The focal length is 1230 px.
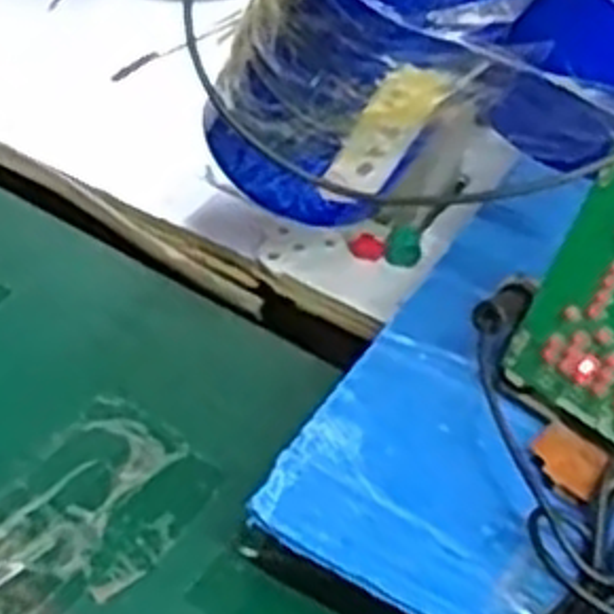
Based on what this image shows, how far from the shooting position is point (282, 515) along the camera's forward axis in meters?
0.46

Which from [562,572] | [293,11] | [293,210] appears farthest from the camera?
[293,210]

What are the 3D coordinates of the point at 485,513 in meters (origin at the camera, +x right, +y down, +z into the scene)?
(0.066, 0.076, 0.471)

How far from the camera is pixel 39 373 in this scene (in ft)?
1.79

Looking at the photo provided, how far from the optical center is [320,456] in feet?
1.58

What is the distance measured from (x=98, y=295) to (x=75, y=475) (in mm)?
101

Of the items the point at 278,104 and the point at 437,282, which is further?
the point at 437,282

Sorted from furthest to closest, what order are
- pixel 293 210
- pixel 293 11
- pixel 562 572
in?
pixel 293 210 > pixel 293 11 > pixel 562 572

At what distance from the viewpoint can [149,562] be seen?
484 mm

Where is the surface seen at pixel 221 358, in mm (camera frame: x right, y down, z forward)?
(-38, 23, 554)

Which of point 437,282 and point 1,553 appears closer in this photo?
point 1,553

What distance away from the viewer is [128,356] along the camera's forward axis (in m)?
0.56

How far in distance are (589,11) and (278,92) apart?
13.1cm

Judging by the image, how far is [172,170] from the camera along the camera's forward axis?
0.65 m

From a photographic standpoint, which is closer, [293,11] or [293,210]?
[293,11]

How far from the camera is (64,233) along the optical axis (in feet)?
2.00

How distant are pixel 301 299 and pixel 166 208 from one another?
3.49 inches

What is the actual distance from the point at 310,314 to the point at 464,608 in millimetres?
200

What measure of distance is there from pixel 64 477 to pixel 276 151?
161 millimetres

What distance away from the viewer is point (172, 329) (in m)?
0.57

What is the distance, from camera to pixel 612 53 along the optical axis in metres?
0.50

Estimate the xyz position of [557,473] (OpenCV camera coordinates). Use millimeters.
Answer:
(95, 62, 478)

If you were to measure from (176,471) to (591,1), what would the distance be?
256 mm
